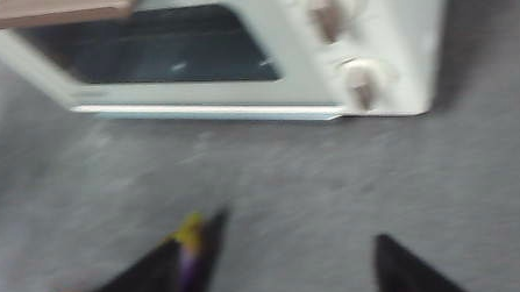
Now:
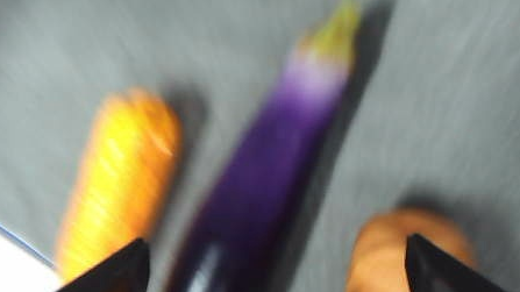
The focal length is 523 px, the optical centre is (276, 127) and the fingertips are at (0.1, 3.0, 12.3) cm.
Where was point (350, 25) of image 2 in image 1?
[196, 223]
